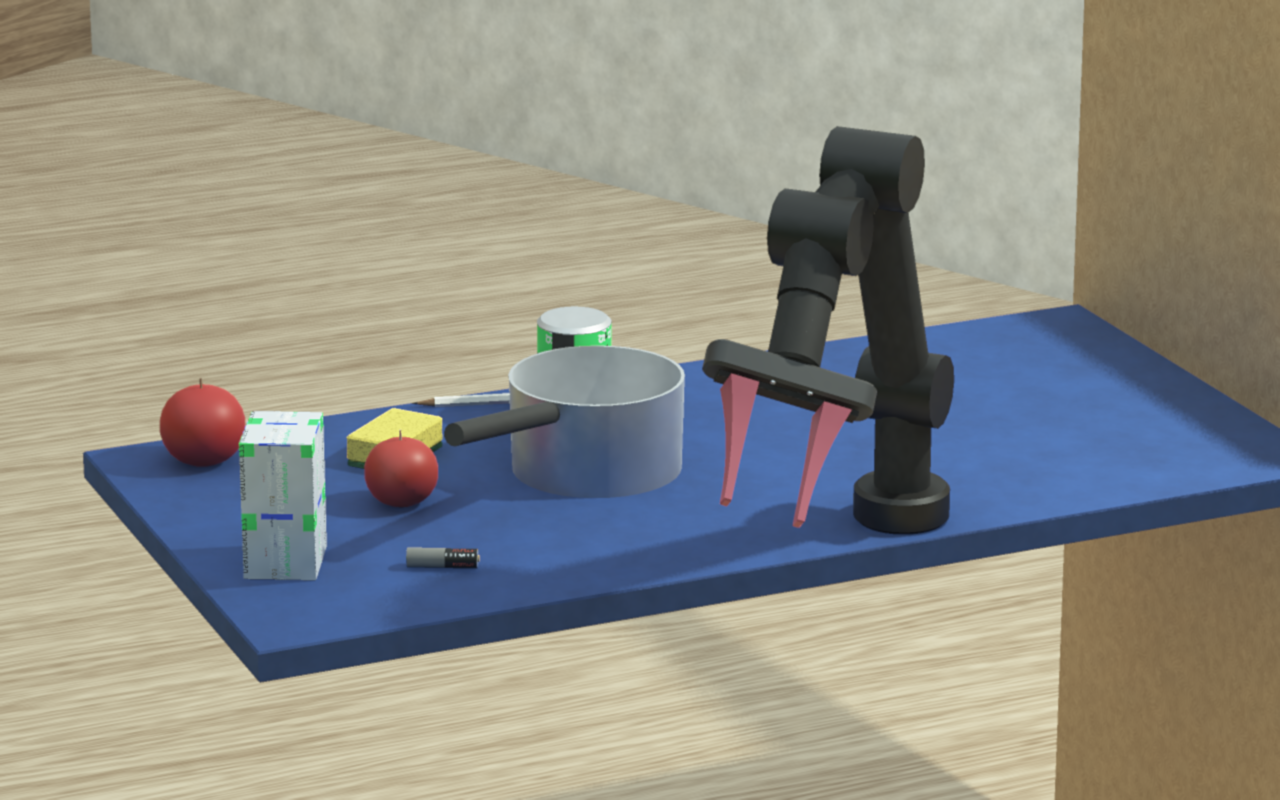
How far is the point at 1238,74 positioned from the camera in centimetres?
423.8

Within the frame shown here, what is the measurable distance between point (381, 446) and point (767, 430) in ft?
1.401

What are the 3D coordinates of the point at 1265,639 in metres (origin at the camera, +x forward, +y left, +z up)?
(4.344, -0.636, -0.243)

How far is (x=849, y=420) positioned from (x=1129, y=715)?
3.336 ft

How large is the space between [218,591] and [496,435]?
302 mm

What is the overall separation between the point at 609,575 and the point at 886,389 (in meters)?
0.313

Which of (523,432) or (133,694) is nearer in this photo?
(523,432)

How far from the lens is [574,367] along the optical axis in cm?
420.8

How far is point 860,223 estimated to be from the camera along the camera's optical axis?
3.777 metres

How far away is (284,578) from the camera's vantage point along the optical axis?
389.3cm

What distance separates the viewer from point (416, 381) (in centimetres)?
631.0

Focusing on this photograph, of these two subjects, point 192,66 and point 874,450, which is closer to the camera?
point 874,450

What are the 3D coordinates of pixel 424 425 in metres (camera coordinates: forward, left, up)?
(4.178, 0.211, -0.025)

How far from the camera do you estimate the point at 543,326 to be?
422.3 centimetres

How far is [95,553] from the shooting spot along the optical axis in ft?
18.659

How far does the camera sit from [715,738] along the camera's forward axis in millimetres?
5141

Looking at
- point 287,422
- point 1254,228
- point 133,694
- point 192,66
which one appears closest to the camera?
point 287,422

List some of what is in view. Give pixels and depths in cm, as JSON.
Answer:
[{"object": "pot", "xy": [589, 421], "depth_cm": 405.4}, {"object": "battery", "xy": [442, 558], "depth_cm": 391.0}]
